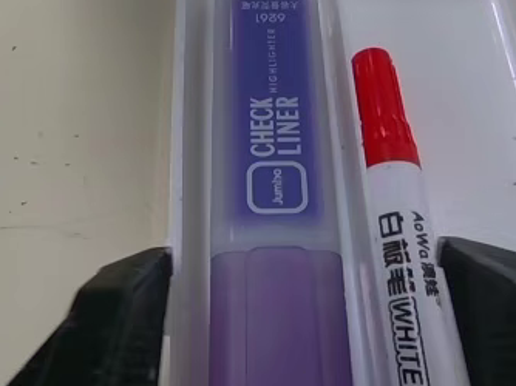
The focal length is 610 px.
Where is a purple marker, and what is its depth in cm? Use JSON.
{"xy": [278, 338], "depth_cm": 10.8}
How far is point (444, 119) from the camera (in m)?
0.145
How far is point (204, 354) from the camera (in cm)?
11.5
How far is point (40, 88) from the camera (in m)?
0.148
